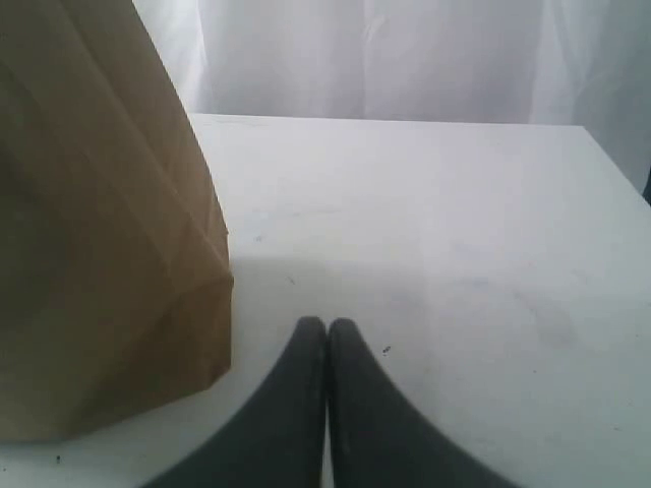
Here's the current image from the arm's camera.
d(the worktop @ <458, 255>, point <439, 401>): 0.161 metres
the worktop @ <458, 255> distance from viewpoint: 0.452 metres
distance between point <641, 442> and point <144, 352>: 0.296 metres
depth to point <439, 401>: 0.323 metres
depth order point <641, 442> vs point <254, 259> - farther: point <254, 259>
